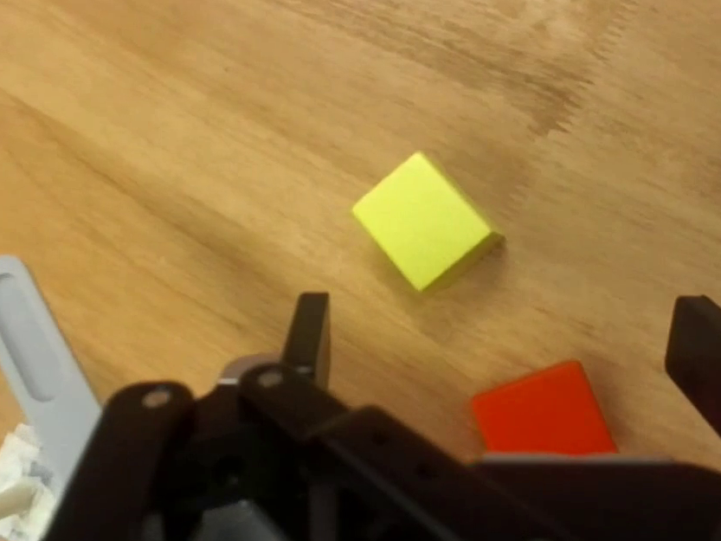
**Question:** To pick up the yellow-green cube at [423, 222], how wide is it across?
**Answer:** 2.9 cm

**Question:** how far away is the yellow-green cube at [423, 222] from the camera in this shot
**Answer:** 18.9 cm

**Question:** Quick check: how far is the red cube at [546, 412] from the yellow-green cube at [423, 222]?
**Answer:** 6.3 cm

